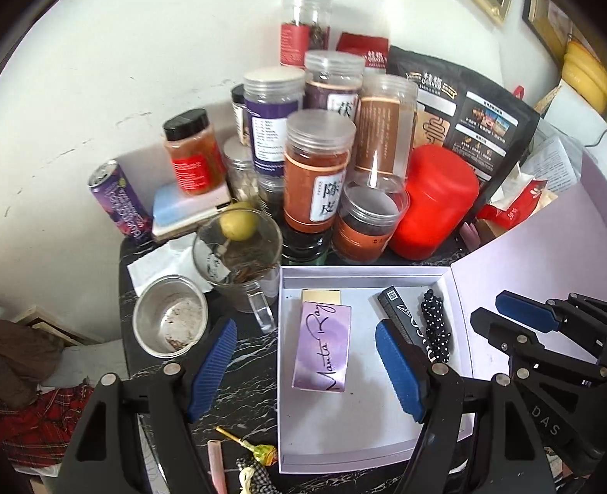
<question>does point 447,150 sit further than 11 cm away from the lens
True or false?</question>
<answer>True.</answer>
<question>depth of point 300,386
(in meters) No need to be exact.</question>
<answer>0.19 m.</answer>
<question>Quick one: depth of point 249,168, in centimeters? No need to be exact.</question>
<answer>30 cm.</answer>
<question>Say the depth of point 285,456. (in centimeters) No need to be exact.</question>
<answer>19 cm.</answer>
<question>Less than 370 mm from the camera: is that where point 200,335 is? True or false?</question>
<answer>True.</answer>
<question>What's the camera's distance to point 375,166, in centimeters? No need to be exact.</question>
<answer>21 cm.</answer>
